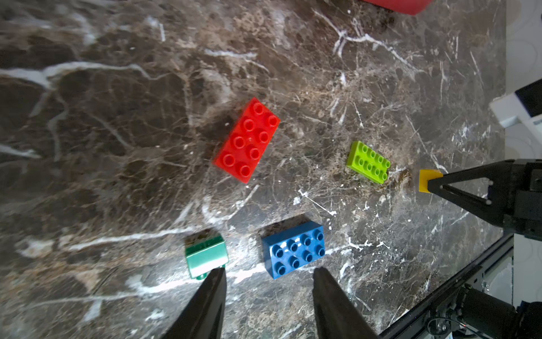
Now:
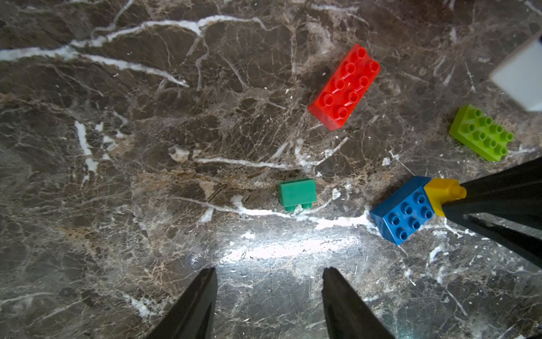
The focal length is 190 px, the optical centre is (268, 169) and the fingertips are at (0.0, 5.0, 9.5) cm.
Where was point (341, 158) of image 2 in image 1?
[253, 206]
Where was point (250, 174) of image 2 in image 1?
[148, 247]
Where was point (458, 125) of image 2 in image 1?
[352, 158]
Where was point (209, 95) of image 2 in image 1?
[75, 165]
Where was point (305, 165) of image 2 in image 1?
[215, 222]
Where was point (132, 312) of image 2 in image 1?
out of view
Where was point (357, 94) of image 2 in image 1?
[259, 150]
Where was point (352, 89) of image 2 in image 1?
[253, 144]
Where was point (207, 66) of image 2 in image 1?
[67, 128]
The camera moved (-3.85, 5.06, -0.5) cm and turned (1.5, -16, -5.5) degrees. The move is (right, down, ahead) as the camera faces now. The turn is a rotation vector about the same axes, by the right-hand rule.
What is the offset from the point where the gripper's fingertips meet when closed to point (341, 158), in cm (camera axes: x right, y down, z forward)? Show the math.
In image 1: (253, 206)
Lens distortion: small
Corrected for the turn = (253, 206) rotated by (-1.5, 16, 5.5) degrees = (303, 213)
Disparity in y = 213 - 158 = 55 px
Pixels from centre = 213 - 169 = 44 px
Depth = (focal length × move down - pixels from centre × move ahead) / disparity = (190 × 5.06 - 44 × (-0.5)) / 55 = (961.4 - (-22)) / 55 = 983.4 / 55 = 17.9 cm
Right of the camera = (x - centre x) × depth / focal length = (341 - 268) × 17.9 / 190 = 6.9 cm
Down from the camera = (y - centre y) × depth / focal length = (158 - 169) × 17.9 / 190 = -1.0 cm
From the fingertips = (right, down, depth) - fingertips = (6.9, -1.0, 17.9) - (0.0, 5.0, 9.5) = (6.9, -6.0, 8.4) cm
If I closed now, would that point be between the fingertips? no
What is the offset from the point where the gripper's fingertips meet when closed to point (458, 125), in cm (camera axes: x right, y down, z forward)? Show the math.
In image 1: (352, 158)
Lens distortion: small
Corrected for the turn = (352, 158) rotated by (-1.5, 16, 5.5) degrees = (427, 174)
Disparity in y = 174 - 125 = 49 px
Pixels from centre = 174 - 169 = 5 px
Depth = (focal length × move down - pixels from centre × move ahead) / disparity = (190 × 5.06 - 5 × (-0.5)) / 49 = (961.4 - (-2.5)) / 49 = 963.9 / 49 = 19.7 cm
Right of the camera ≈ 19.8 cm
Down from the camera ≈ -4.3 cm
From the fingertips = (right, down, depth) - fingertips = (19.8, -4.3, 19.7) - (0.0, 5.0, 9.5) = (19.8, -9.3, 10.2) cm
If I closed now, would that point be between the fingertips? no
